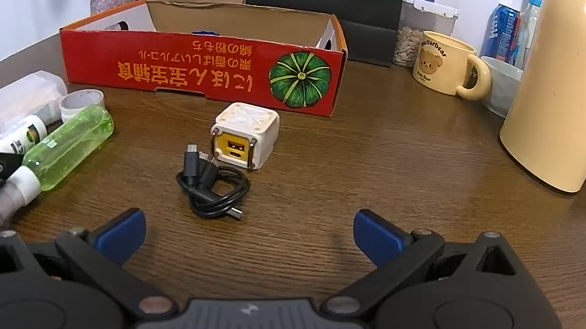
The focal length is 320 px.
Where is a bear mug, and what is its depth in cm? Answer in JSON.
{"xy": [444, 63], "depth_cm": 40.0}
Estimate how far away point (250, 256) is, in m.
0.172
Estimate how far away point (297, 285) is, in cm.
15.6
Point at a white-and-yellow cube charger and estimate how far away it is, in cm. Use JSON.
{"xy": [244, 131], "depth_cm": 22.5}
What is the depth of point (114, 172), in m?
0.224
